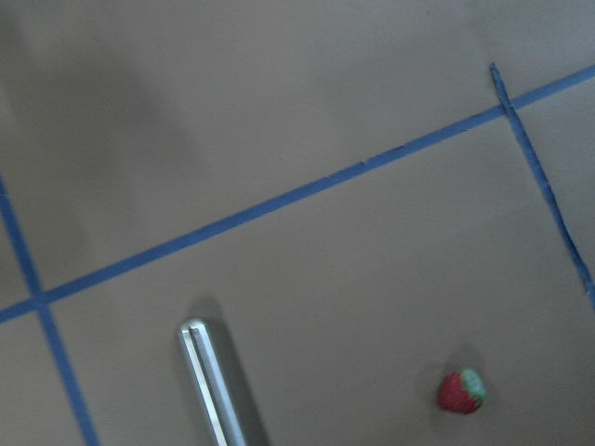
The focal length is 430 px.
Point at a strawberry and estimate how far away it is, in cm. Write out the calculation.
Pixel: (461, 394)
Edges: (458, 413), (467, 368)
Apparent size = sqrt((467 - 458)^2 + (413 - 368)^2) = 46 px
Actual size ≈ 3.4 cm
Distance = focal length * actual size / apparent size = 430 * 3.4 / 46 = 31.8 cm
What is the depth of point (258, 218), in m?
0.339
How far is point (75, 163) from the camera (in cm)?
33.1
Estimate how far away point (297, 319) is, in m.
0.334
